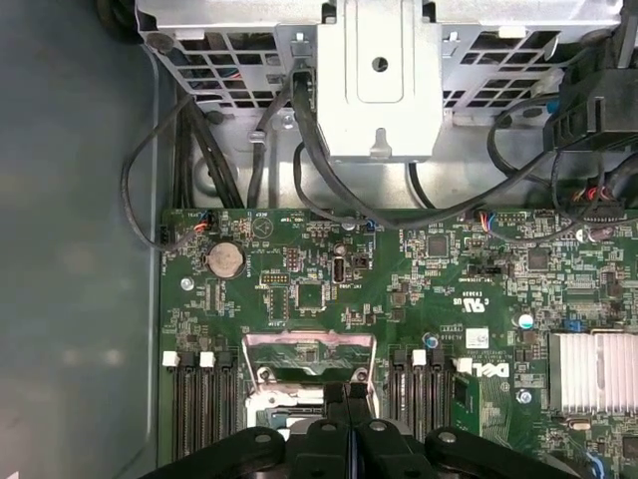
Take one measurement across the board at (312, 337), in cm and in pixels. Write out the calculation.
True size ≈ 22.6 cm
Edges: (159, 332), (549, 345)
Apparent size = √((549 − 159)² + (345 − 332)²) = 390 px
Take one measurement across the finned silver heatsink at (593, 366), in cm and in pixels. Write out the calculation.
True size ≈ 4.2 cm
Edges: (593, 334), (593, 411)
Apparent size = 411 − 334 = 77 px
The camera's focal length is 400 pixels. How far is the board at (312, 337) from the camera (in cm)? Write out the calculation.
Depth = focal length × true size ÷ apparent size = 400 × 22.6 ÷ 390 = 23.2 cm
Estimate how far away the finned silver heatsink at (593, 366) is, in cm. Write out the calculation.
Depth = focal length × true size ÷ apparent size = 400 × 4.2 ÷ 77 = 21.8 cm
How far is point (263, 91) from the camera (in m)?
0.218
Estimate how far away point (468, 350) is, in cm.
22.6
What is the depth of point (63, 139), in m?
0.149
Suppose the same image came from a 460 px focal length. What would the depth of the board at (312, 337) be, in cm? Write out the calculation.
Depth = focal length × true size ÷ apparent size = 460 × 22.6 ÷ 390 = 26.7 cm
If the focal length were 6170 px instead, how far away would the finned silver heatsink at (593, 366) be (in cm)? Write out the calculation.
Depth = focal length × true size ÷ apparent size = 6170 × 4.2 ÷ 77 = 336.5 cm
